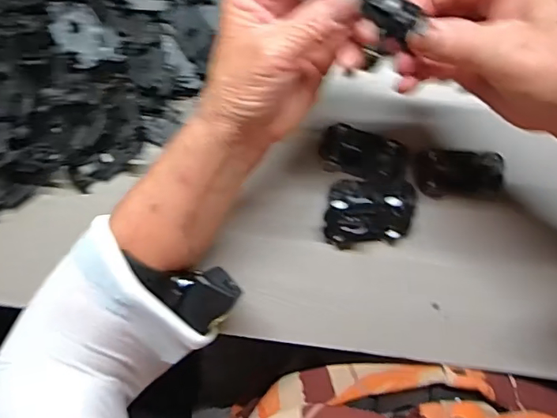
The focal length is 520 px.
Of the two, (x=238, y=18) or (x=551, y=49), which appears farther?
(x=238, y=18)

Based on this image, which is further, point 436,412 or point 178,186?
point 178,186

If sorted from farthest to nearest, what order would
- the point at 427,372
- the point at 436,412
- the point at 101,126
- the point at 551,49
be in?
the point at 101,126
the point at 427,372
the point at 436,412
the point at 551,49

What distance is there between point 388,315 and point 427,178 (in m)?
0.106

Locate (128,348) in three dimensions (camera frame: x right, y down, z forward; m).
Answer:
(-0.100, 0.093, 0.348)

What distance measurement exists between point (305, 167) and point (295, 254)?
0.068m

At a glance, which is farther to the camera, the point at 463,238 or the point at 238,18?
the point at 463,238

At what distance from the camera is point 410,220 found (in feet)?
1.266

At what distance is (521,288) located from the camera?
0.374 m

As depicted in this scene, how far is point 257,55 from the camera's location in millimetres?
288

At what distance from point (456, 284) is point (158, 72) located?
27.2 centimetres

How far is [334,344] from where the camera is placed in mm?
387

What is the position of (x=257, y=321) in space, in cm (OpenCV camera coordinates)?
(-1.5, 8.4, 38.9)

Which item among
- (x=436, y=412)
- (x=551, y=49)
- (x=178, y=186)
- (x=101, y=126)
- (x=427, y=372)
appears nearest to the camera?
(x=551, y=49)

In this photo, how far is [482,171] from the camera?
37.7cm

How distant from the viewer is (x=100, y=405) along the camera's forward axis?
322 mm

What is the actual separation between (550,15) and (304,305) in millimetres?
243

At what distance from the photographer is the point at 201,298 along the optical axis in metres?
0.351

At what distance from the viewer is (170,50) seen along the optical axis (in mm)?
406

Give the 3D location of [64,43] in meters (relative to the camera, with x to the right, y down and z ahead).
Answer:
(-0.156, -0.121, 0.391)

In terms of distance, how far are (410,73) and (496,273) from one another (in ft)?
0.555

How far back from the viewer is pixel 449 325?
37.9 cm

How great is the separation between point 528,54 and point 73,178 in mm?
325
